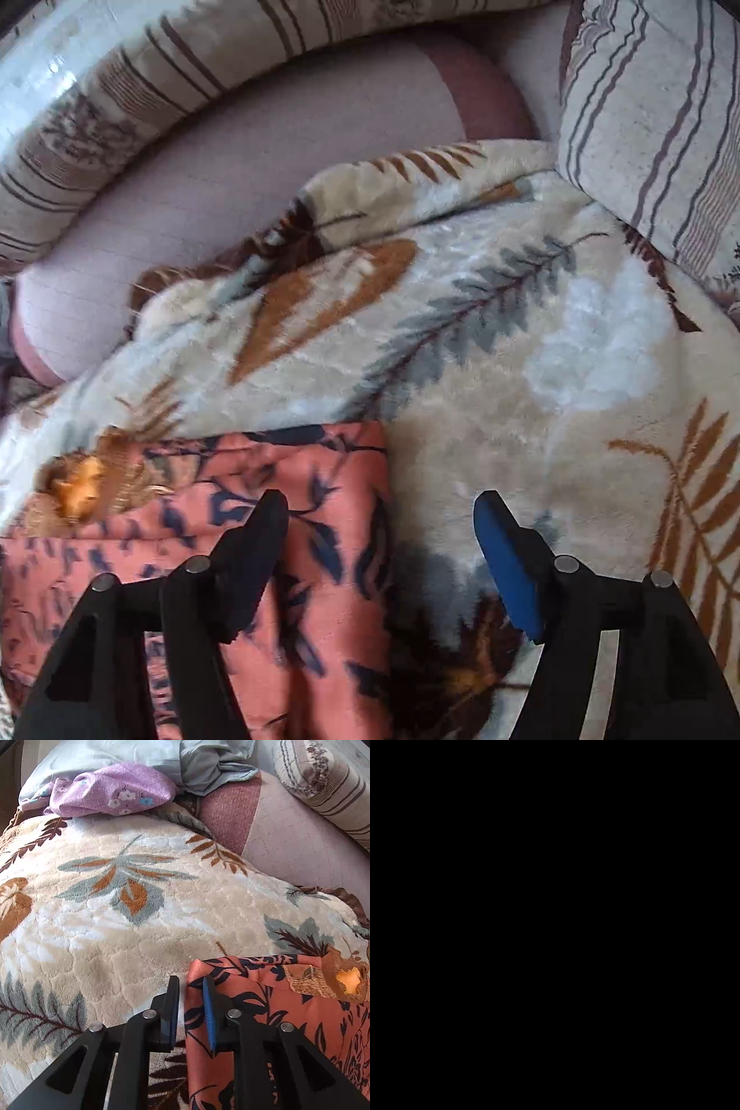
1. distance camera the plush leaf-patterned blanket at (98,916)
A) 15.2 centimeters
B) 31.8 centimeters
A) 15.2 centimeters
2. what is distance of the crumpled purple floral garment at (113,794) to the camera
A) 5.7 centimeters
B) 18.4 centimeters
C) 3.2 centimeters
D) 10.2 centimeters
B) 18.4 centimeters
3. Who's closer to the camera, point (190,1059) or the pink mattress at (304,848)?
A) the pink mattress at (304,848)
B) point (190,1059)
B) point (190,1059)
